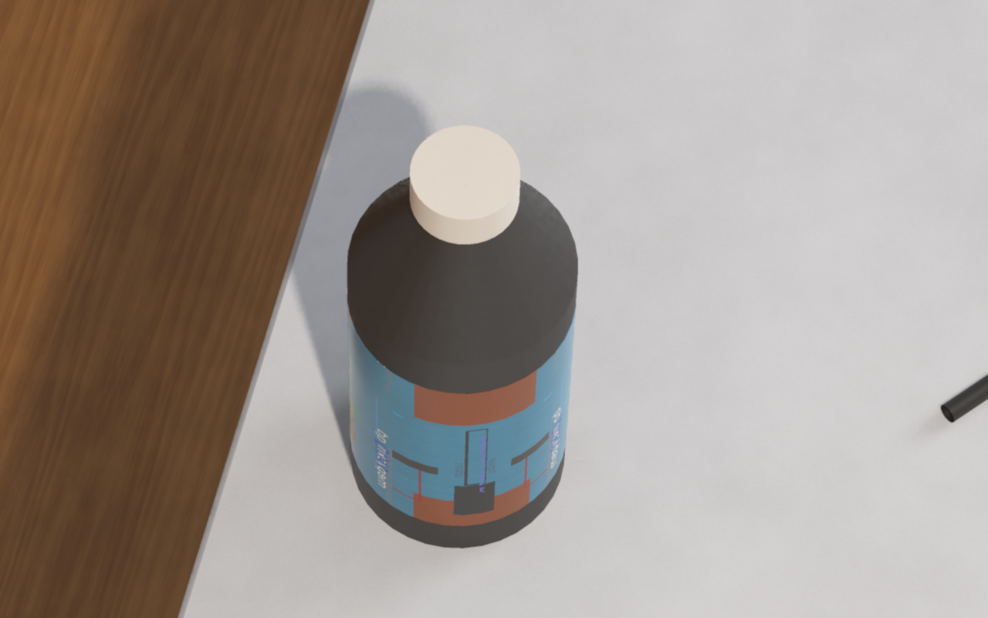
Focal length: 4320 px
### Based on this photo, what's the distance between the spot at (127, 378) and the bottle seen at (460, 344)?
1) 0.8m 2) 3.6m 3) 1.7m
1

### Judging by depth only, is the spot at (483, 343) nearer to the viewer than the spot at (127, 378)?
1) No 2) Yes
2

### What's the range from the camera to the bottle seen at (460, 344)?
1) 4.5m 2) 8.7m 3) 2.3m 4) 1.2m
4

